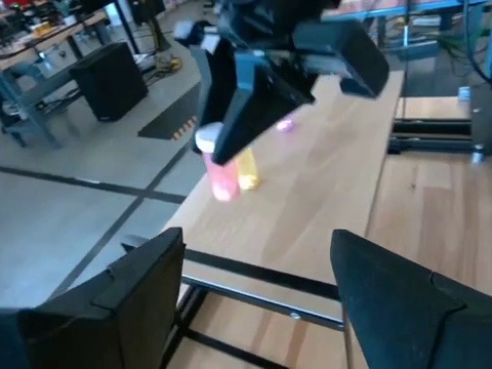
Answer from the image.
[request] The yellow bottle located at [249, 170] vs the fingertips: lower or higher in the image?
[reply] higher
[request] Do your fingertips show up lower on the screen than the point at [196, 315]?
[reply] no
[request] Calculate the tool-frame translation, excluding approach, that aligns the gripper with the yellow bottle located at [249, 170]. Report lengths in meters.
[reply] 0.01 to the right, then 0.05 down
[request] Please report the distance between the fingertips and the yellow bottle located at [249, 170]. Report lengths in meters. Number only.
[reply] 0.25
